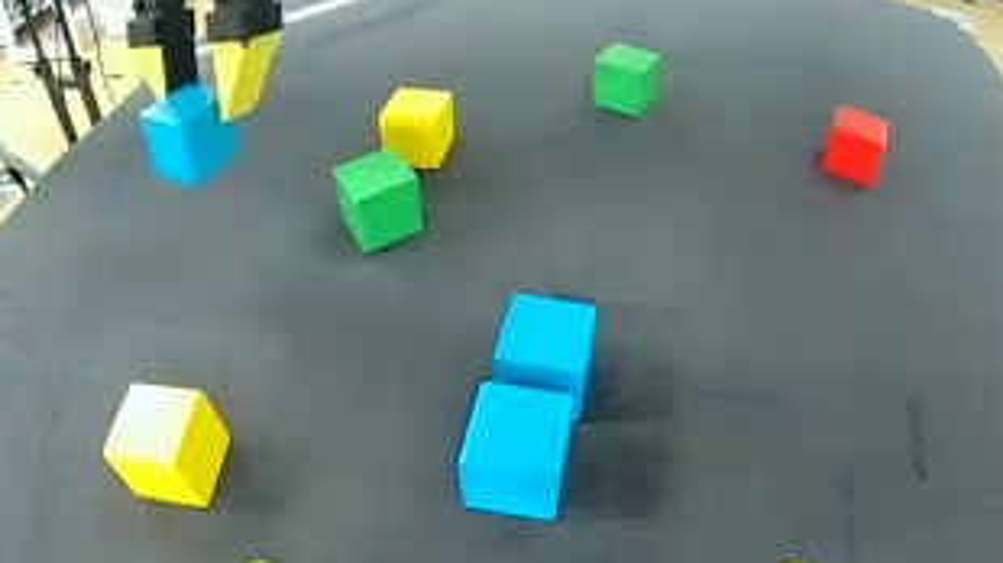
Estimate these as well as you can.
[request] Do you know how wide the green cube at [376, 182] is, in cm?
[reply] About 3.5 centimeters.
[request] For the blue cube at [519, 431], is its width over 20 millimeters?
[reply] yes
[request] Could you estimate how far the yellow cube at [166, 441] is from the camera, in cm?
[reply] Its depth is about 19.1 centimeters.
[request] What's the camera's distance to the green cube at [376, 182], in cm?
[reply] Around 28.2 centimeters.
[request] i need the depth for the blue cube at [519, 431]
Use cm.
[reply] Its depth is about 20.1 centimeters.
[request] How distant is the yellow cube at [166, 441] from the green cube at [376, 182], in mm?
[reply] It's about 143 millimeters.
